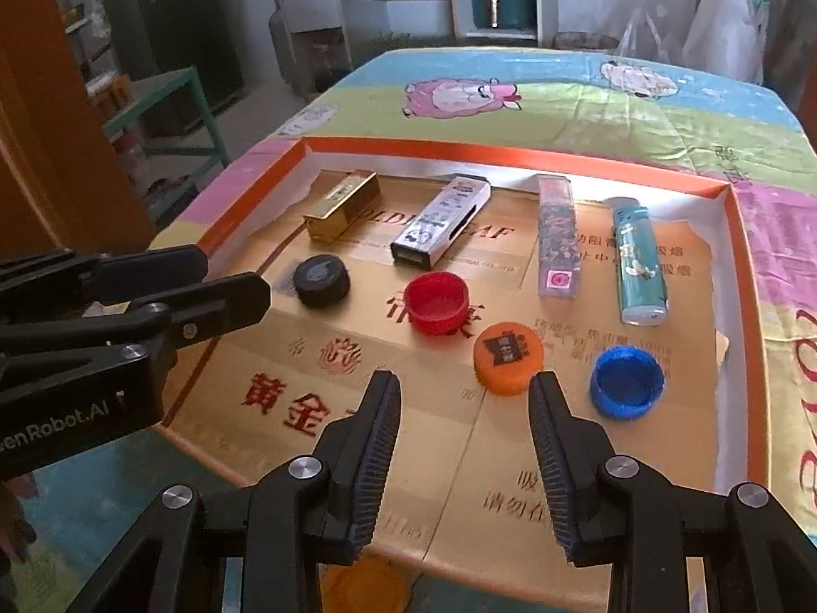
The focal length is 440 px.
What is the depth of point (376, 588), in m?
0.123
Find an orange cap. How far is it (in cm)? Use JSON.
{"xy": [508, 348], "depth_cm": 18.0}
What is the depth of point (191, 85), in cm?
122.9
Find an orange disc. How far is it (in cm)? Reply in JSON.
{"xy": [362, 594], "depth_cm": 12.1}
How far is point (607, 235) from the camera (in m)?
0.243
